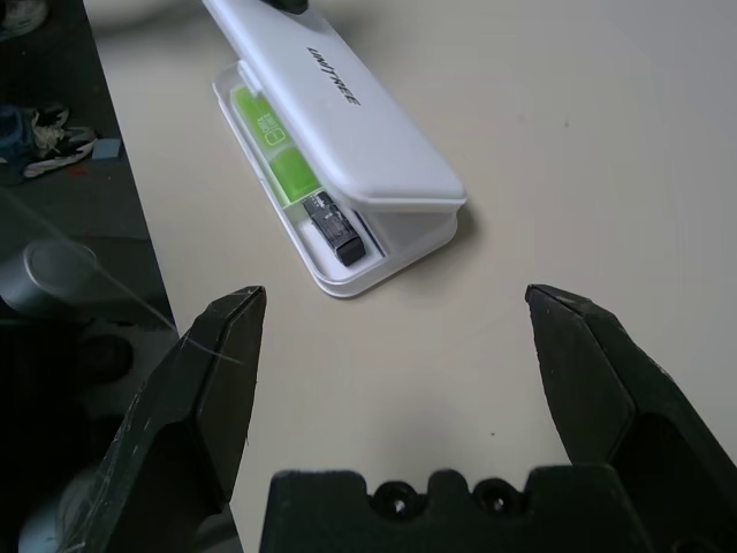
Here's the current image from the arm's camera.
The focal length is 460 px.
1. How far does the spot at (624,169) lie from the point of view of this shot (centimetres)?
24.8
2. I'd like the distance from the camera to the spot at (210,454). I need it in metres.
0.082
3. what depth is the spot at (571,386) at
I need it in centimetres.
9.7
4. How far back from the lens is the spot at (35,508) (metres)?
0.332
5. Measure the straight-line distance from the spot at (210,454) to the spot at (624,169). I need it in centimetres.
25.6
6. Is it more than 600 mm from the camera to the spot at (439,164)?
No.
